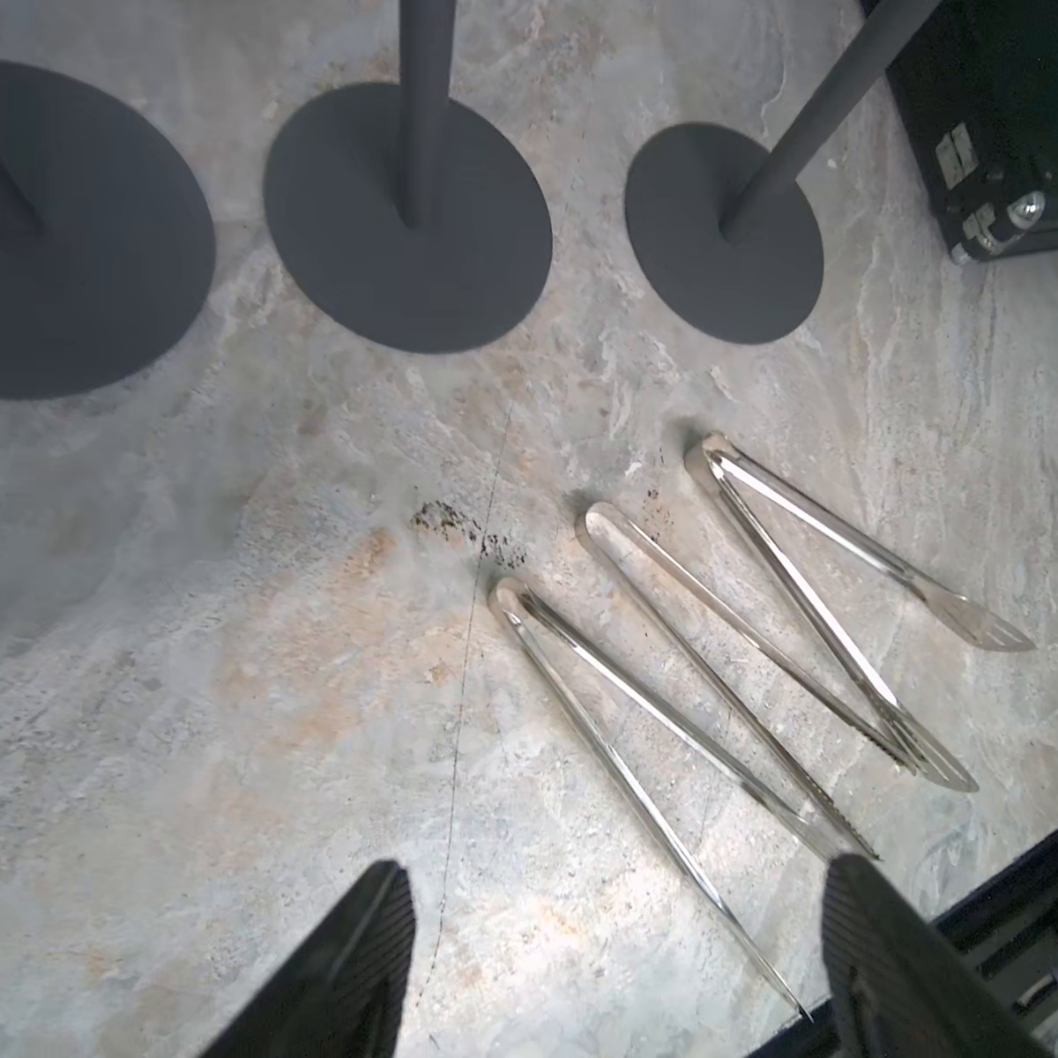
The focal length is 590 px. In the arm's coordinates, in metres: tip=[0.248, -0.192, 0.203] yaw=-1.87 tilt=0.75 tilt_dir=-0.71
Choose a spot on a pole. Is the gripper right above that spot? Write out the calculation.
Pole: at (830, 93)
Going straight down, the gripper lands at: (468, 740)
Offset right in the image: about 0.150 m
Offset up in the image: about 0.292 m
Image right, in the arm's axes = (cos(yaw), sin(yaw)) = (cos(-1.87), sin(-1.87)) = (-0.295, -0.956)
Image up, in the arm's axes = (-sin(yaw), cos(yaw)) = (0.956, -0.295)
Move = offset right * image right + offset up * image up = 0.150 * (-0.295, -0.956) + 0.292 * (0.956, -0.295) = (0.235, -0.230) m
Target = tip + move = (0.248, -0.192) + (0.235, -0.230) = (0.483, -0.422) m
Distance to move = sqrt(0.235^2 + (-0.230)^2) = 0.329 m
Lined up (within 0.02 m)? 0.329 >= 0.02, so no
